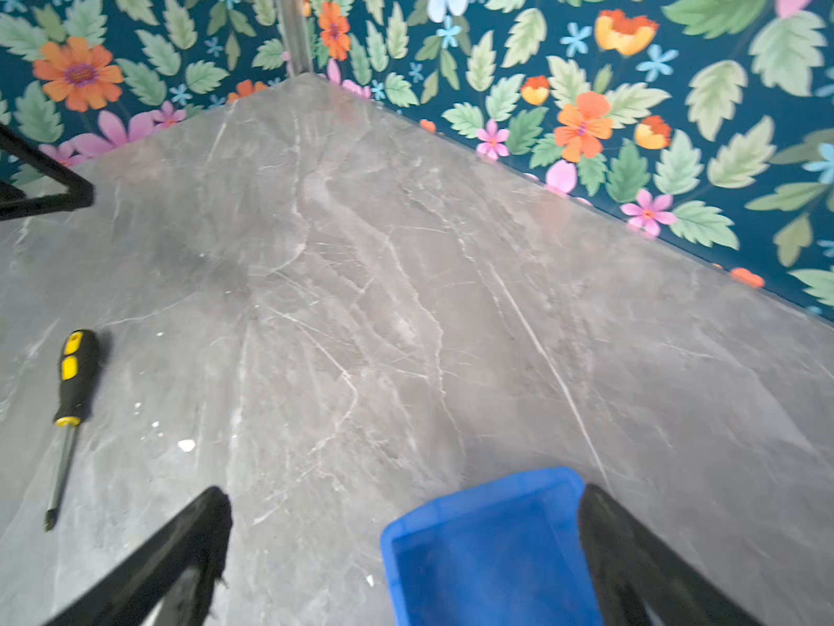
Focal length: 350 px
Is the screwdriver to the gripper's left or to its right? left
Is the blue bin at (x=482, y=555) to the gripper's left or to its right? right
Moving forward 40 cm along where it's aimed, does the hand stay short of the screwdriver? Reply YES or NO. NO
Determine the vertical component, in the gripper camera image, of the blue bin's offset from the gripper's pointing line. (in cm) down: 17.1 cm
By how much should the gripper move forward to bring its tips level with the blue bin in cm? 8.2 cm
